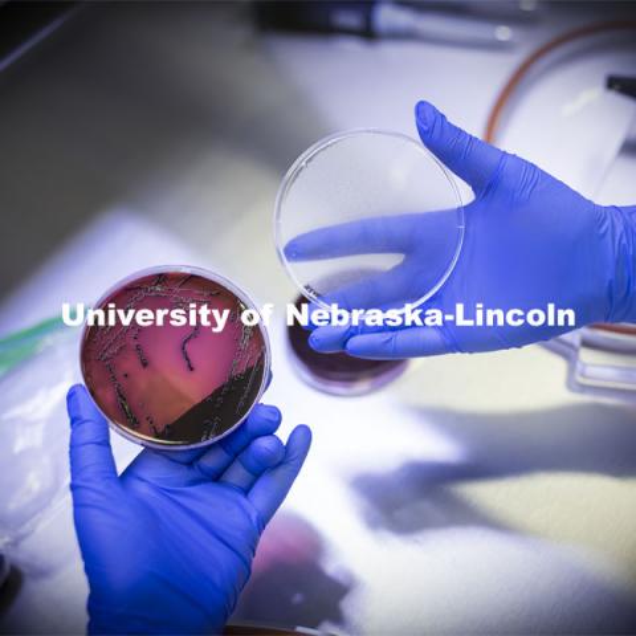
Could you tell me the width of the petri dish at (175, 361)? Report lengths in millimeters. A rough figure will do. Digits only. -> 86
Would a ruler show the clear petri dish lid as wider than 49mm? Write 1 for yes and 0 for no. -> 1
If you stretched a string from the petri dish at (175, 361) straight to the clear petri dish lid at (369, 221), how long would it be? Report lengths in millimeters. A rough figure will do. Digits only. -> 123
